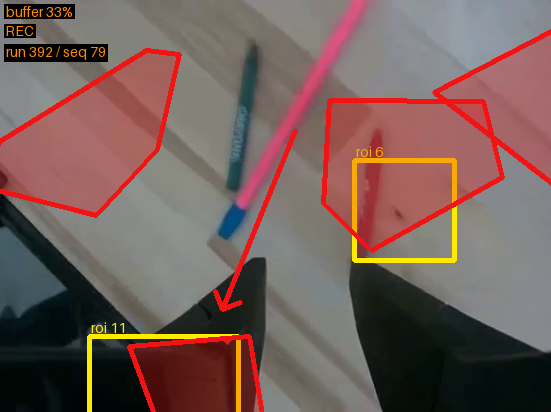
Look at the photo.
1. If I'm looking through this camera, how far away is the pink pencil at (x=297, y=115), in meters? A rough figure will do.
0.21
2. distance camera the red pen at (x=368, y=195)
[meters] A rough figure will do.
0.21
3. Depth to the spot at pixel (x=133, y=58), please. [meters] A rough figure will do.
0.24
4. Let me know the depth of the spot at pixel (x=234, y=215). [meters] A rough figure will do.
0.23
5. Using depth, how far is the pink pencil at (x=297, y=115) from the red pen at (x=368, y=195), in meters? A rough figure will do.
0.06
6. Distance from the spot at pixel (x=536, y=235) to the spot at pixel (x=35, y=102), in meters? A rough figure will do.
0.34
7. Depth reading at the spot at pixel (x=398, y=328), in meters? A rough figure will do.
0.07
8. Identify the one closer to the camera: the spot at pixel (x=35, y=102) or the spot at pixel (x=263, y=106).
spot at pixel (x=263, y=106)
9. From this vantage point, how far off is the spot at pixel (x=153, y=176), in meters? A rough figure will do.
0.25
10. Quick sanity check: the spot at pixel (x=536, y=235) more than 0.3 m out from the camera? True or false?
false
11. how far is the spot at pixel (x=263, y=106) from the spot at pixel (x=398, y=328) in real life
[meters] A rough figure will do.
0.17
